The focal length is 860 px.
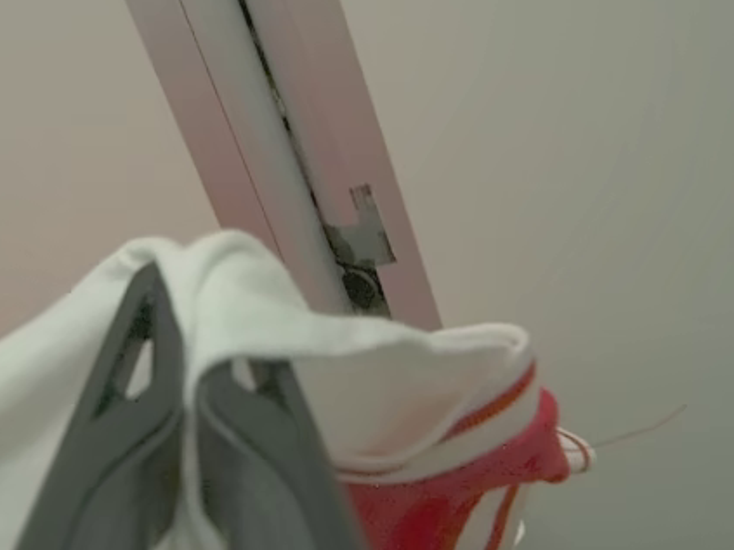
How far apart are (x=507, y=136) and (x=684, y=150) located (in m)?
0.061

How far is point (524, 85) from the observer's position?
0.308 m

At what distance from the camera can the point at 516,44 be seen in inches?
11.97

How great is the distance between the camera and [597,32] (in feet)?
1.011

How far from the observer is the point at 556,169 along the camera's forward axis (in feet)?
1.023

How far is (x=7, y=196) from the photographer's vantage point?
28.7 cm

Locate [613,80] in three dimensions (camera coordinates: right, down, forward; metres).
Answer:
(0.084, -0.068, 0.312)

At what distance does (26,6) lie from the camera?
0.276 m

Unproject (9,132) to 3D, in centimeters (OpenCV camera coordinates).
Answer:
(-12.6, -4.9, 28.3)

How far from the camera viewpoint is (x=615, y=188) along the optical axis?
316mm

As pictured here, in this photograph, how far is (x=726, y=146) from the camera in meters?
0.322

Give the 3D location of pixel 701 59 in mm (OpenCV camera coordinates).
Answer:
(114, -75, 316)

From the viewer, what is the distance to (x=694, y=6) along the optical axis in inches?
12.29
